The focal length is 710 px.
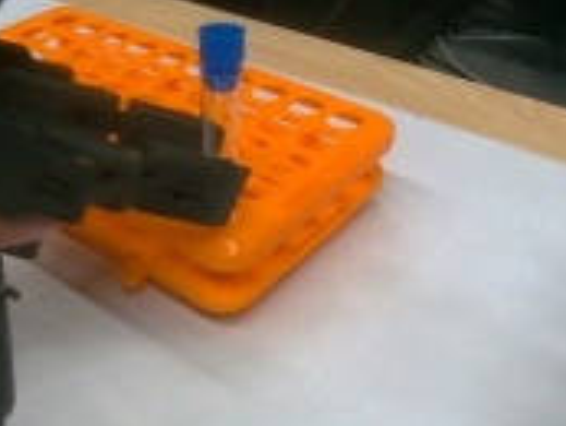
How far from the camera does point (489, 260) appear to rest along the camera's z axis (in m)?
0.330

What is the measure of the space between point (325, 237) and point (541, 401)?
112 mm

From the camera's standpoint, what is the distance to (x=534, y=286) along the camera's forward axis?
0.316 metres

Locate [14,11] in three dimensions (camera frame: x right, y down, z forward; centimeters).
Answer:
(-21.6, -16.1, 56.7)

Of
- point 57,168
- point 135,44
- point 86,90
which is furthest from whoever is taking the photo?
point 135,44

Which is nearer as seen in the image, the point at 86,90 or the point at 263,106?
the point at 86,90

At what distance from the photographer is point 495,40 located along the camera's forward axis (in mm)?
2015

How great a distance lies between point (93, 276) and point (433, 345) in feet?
0.498

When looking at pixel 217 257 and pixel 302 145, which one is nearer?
pixel 217 257

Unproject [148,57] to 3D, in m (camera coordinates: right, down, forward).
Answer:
(-0.074, -0.085, 0.391)

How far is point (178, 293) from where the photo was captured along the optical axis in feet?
0.960

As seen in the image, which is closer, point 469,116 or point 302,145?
point 302,145

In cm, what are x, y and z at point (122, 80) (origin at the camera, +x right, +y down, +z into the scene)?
(-8.3, -6.8, 36.6)

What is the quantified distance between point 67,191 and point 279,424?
11.5 cm

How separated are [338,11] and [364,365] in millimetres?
1455

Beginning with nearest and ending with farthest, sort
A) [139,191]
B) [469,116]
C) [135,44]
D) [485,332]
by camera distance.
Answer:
[139,191] → [485,332] → [135,44] → [469,116]

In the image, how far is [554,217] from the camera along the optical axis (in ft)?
1.166

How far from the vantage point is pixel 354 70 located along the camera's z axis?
525 millimetres

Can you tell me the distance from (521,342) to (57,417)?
18.5cm

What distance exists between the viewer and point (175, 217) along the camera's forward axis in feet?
0.824

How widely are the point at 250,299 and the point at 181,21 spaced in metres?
0.372

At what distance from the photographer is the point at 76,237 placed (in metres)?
0.330

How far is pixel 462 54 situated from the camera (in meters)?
1.959
